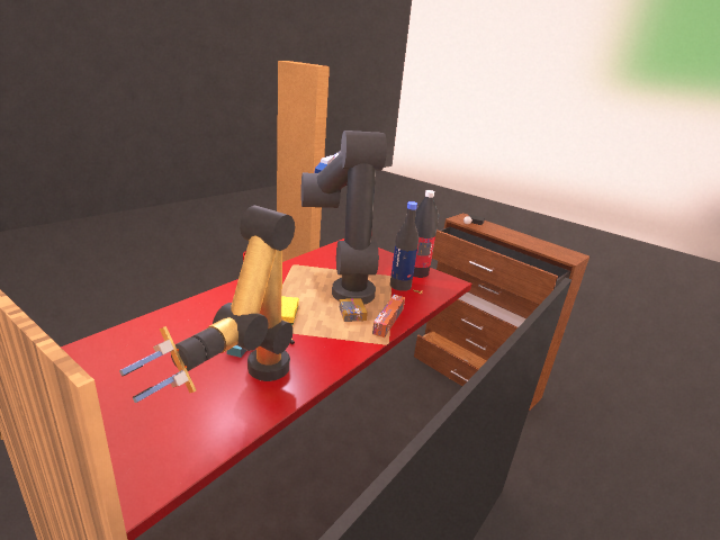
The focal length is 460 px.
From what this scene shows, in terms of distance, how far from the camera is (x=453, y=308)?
2.340m

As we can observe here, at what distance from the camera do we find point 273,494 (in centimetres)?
178.2

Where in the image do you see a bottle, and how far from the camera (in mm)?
(426,234), 1602 mm

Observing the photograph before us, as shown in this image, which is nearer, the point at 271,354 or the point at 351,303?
the point at 271,354

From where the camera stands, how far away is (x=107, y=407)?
0.979m

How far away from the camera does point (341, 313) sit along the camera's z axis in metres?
1.398

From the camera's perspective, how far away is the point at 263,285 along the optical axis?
0.958 meters

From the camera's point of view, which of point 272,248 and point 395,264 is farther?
point 395,264

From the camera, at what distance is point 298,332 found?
4.245 ft

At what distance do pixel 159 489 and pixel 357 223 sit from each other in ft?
2.793

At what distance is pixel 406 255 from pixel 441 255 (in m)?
0.781

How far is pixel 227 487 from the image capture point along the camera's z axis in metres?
1.790

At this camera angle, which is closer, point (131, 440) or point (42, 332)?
point (42, 332)

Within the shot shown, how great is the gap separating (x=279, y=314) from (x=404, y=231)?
59.3cm

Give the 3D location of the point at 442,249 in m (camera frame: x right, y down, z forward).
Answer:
(0.403, -0.101, 2.239)

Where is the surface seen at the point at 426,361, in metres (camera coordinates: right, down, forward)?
(0.376, 0.515, 2.580)

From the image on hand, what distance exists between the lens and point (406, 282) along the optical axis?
156.1 cm

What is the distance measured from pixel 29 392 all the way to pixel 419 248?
1.182 metres

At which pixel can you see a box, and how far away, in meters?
(352, 309), 1.372 meters
